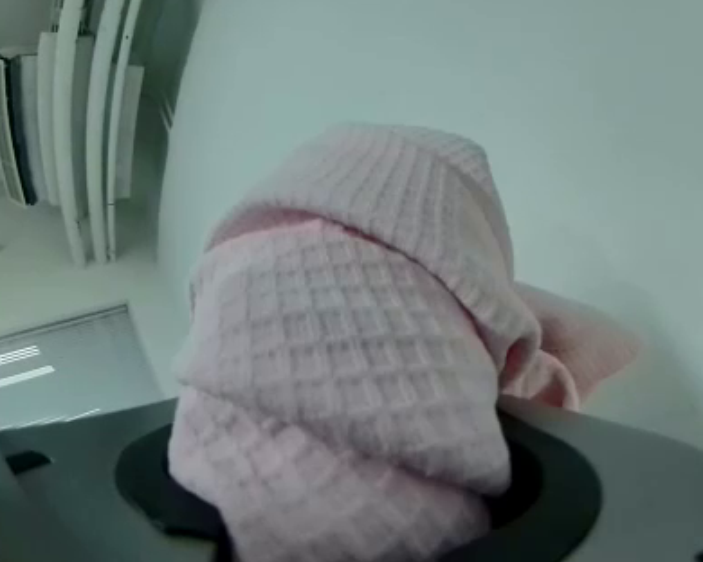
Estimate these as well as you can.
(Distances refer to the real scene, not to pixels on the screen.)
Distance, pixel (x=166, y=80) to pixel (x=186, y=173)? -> I'd say 64.9 cm.
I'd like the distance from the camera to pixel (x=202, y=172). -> I'd estimate 94.6 cm.
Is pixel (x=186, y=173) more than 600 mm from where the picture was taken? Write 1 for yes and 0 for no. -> 1
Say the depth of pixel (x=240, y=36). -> I'd say 59.8 cm.
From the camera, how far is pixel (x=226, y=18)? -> Estimated at 62.0 cm.
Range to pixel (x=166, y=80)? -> 106.4 cm, roughly.
